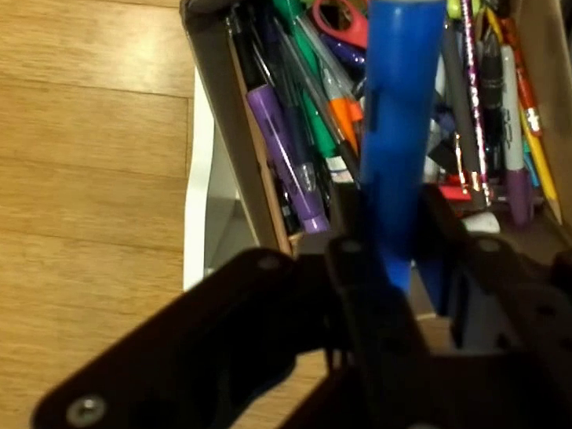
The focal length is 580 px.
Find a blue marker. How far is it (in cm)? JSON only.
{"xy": [406, 9], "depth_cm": 12.9}
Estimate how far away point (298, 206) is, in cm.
37.7
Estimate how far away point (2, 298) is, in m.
1.094
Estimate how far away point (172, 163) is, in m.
0.983
